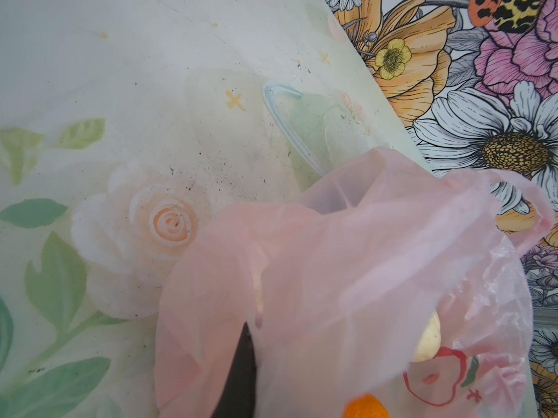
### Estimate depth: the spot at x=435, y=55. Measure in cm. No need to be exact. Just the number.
43

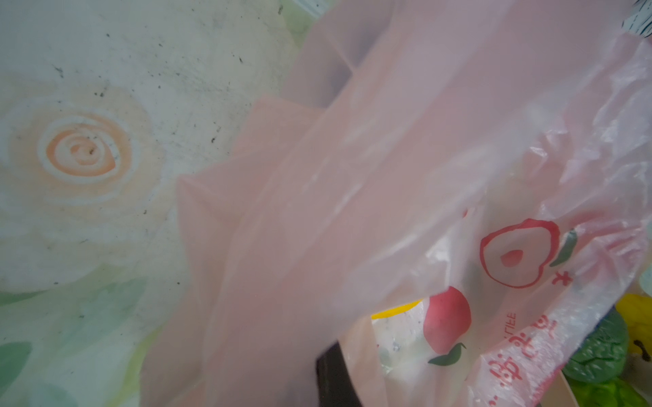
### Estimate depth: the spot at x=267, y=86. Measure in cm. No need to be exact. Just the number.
16

